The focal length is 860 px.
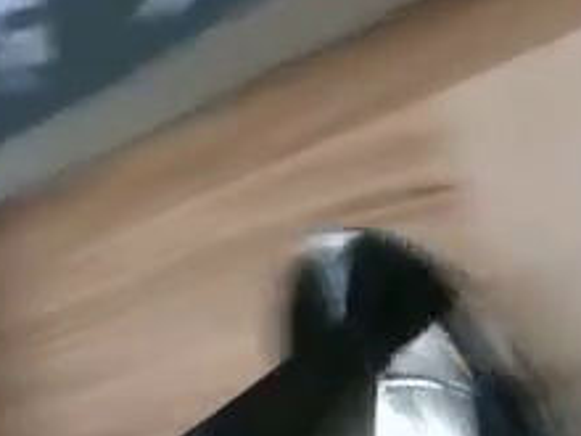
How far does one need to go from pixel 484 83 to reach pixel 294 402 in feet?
0.213

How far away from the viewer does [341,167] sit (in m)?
0.137

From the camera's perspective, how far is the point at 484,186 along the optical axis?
12.4 cm

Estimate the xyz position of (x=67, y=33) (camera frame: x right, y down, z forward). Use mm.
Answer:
(-37, -31, 152)

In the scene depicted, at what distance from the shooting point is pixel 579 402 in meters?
0.113

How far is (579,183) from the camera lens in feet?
0.380

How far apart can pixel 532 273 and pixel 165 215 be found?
0.068 meters

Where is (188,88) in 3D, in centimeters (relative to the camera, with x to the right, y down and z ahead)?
(-1.6, -2.2, 15.0)

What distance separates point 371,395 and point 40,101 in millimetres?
88

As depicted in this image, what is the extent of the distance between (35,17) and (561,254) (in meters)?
0.100

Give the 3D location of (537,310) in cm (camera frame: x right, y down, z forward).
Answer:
(3.5, 1.3, 11.8)

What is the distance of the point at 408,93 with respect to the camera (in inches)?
5.21

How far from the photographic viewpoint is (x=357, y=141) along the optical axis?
136 millimetres

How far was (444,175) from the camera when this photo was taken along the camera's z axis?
12.8cm

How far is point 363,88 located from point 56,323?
0.074m

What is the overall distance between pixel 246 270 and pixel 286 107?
0.092ft

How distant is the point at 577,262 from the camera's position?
0.115m

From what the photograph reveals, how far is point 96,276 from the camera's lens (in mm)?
164
